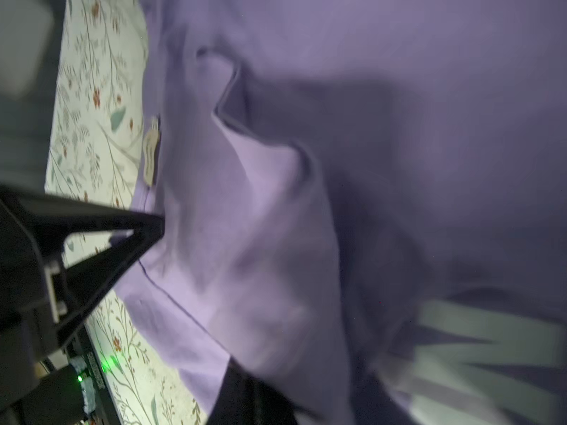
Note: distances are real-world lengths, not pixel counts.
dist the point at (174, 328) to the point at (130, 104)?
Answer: 170 mm.
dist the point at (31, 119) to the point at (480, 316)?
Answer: 515 mm.
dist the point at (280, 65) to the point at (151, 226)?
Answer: 112 mm.
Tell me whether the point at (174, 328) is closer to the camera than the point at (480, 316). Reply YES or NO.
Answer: NO.
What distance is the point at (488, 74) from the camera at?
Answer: 75 mm.
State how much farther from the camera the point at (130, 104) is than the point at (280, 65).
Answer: 89 mm.
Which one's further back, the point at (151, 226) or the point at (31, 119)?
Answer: The point at (31, 119).
